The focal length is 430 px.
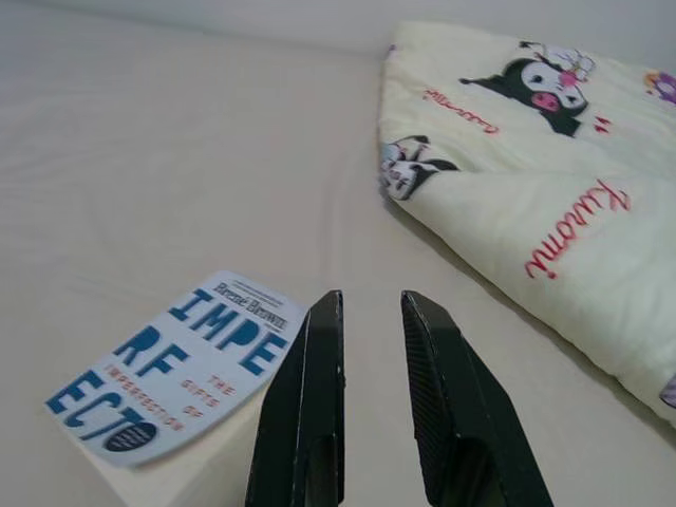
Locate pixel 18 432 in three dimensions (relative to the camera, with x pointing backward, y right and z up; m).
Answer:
(-0.351, -0.263, -0.150)

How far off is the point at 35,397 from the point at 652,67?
1.119 m

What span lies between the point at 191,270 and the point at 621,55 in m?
0.902

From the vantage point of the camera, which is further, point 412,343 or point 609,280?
point 609,280

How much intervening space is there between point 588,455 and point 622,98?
0.638 meters

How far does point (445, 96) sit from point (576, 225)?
0.342m

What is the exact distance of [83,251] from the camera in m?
0.474

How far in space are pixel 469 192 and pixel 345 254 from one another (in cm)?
15.9

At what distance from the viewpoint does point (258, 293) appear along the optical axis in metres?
0.443

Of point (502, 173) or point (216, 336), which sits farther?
point (502, 173)

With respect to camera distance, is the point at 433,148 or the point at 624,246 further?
the point at 433,148

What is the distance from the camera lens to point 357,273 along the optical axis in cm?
49.8

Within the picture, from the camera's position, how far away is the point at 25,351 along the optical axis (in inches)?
15.55

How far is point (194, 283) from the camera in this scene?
46.4cm

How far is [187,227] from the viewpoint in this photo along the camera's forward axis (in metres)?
0.515

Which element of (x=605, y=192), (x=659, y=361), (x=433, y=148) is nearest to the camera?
(x=659, y=361)

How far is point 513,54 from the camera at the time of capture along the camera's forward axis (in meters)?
0.790

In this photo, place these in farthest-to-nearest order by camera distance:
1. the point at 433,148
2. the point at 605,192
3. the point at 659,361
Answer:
the point at 433,148 > the point at 605,192 > the point at 659,361

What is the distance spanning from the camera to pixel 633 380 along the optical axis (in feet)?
1.338

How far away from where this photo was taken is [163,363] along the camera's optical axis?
1.262 feet

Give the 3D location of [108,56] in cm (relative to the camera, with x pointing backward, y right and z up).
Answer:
(-79.2, -42.8, 35.6)

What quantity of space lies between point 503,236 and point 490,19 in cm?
56.5

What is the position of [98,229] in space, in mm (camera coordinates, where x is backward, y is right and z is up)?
(-497, -280, 22)
